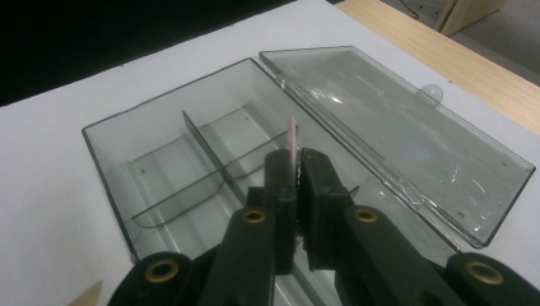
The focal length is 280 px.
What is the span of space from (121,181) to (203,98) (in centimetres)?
8.4

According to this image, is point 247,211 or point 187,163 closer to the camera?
point 247,211

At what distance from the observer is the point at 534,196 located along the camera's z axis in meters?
0.192

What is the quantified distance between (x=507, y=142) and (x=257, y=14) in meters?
0.277

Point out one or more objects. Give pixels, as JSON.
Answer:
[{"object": "thin pink strip", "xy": [291, 142]}]

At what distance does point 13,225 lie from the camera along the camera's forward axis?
18.0cm

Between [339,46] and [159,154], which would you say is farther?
[339,46]

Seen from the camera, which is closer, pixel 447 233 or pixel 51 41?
pixel 447 233

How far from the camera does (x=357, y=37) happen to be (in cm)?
30.1

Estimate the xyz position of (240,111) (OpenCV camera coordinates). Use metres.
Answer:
(-0.025, -0.035, 0.235)

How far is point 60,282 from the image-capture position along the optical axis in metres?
0.161

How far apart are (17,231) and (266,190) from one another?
0.195 m

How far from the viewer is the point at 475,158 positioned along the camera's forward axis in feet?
0.677

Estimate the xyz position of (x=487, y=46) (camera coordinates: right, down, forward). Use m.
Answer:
(1.120, -0.547, 1.414)

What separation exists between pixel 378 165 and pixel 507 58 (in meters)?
1.716

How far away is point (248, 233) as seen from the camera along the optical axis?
0.210 ft

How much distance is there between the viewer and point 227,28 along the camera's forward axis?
30.9 centimetres

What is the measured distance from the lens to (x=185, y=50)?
28.6 centimetres
